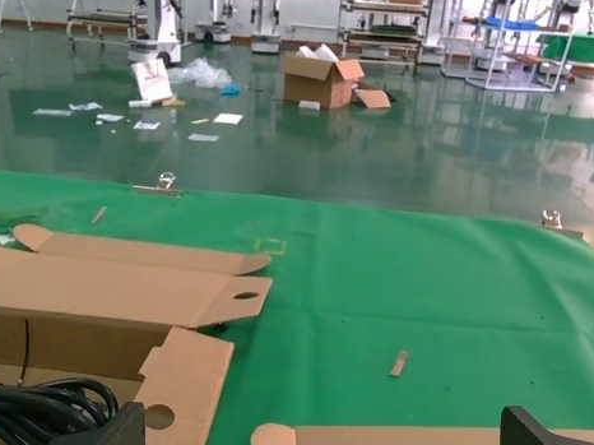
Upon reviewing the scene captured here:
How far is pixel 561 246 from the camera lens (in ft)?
2.199

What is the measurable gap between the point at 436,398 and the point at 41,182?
640 mm

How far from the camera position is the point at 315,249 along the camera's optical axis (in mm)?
634

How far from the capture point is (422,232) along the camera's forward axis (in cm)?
69.1

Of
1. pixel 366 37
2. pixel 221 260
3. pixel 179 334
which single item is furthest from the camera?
pixel 366 37

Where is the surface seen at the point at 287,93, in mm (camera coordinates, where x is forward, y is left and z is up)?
(4178, 80, 1087)

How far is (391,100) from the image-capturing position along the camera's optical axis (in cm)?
440.8

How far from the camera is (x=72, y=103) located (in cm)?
371.1

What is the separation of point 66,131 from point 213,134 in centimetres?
94.6

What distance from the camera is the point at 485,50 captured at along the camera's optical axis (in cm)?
523.4

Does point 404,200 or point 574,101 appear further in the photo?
point 574,101

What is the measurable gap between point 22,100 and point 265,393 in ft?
13.136

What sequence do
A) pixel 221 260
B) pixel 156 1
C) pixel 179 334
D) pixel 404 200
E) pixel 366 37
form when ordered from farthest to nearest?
pixel 366 37, pixel 156 1, pixel 404 200, pixel 221 260, pixel 179 334

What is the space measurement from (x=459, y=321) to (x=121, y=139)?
3041 millimetres

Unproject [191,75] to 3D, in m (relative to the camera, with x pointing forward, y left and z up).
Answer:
(4.607, 0.982, 1.370)

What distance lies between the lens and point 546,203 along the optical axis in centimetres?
272.9

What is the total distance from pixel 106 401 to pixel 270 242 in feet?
1.047

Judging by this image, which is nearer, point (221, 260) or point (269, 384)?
point (269, 384)

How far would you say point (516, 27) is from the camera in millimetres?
4591

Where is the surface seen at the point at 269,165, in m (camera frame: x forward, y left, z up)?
(2.988, 0.164, 0.345)

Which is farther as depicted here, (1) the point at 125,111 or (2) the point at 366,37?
(2) the point at 366,37

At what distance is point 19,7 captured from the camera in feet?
19.055

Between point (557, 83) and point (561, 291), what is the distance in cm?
516.2
